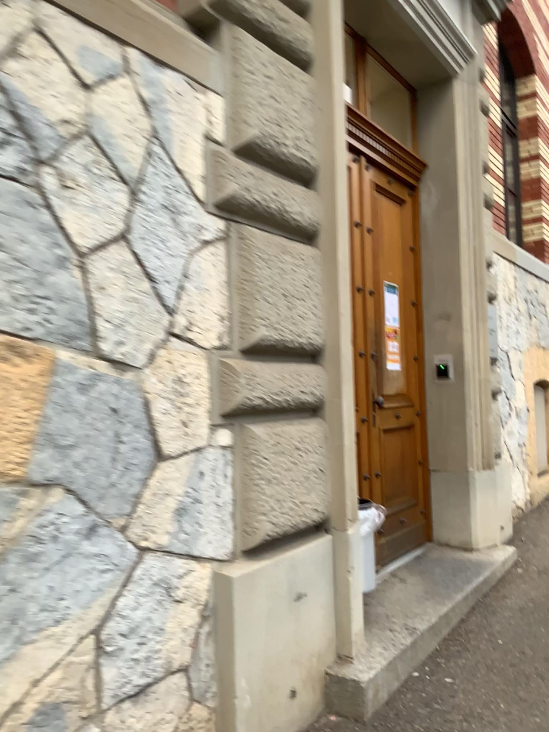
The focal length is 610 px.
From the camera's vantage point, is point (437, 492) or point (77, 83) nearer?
point (77, 83)

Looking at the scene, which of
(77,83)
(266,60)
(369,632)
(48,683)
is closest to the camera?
(48,683)

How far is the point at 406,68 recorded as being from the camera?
431cm

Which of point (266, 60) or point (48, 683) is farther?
point (266, 60)

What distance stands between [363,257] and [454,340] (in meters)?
1.04

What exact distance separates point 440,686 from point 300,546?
948 mm

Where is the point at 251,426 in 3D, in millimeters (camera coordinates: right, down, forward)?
(-83, 262, 2328)

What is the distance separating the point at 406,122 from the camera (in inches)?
179

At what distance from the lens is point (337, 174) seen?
9.28 ft

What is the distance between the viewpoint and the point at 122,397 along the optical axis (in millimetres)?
1899

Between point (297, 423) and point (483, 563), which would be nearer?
point (297, 423)

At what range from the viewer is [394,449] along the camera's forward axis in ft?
13.9

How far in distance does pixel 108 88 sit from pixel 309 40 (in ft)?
3.94

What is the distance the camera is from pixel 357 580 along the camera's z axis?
285cm

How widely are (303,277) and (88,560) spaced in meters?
1.41

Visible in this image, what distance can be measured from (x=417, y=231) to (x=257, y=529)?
115 inches

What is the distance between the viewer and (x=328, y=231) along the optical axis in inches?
109

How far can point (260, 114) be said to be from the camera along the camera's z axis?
247cm

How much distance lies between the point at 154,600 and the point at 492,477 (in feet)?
11.5

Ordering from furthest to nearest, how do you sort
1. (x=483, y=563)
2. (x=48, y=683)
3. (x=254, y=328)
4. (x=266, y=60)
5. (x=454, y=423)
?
1. (x=454, y=423)
2. (x=483, y=563)
3. (x=266, y=60)
4. (x=254, y=328)
5. (x=48, y=683)

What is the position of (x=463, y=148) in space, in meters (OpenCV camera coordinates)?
(1.38, -1.52, 4.39)

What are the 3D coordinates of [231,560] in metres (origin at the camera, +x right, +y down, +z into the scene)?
(-0.15, 0.74, 2.21)

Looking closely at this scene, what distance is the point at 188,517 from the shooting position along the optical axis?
6.86 feet
